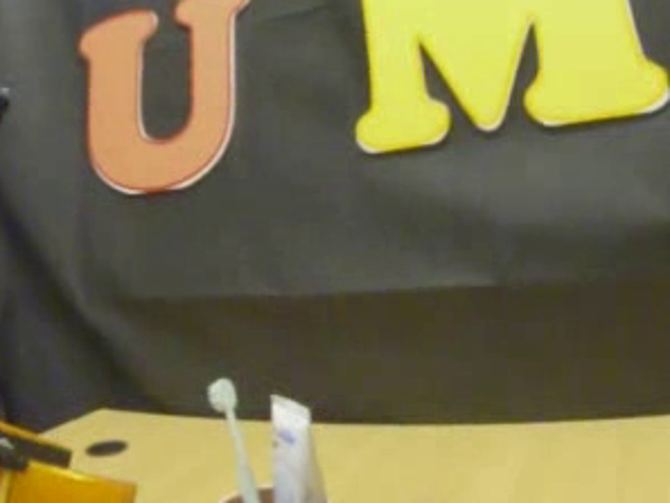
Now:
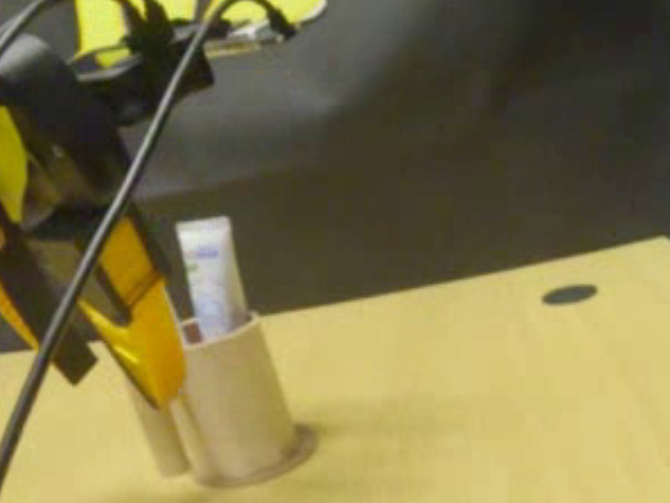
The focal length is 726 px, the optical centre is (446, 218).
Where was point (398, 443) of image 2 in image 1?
out of view
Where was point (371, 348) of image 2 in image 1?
out of view
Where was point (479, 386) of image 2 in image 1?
out of view
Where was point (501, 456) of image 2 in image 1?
out of view
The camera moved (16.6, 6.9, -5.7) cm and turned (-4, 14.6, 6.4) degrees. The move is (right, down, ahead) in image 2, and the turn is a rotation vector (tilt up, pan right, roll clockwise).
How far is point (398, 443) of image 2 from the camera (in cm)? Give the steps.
Match in image 1: out of view, so can't triangulate
Depth ≈ 41.0 cm
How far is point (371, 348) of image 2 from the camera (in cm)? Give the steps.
Match in image 1: out of view, so can't triangulate
Depth ≈ 60.7 cm
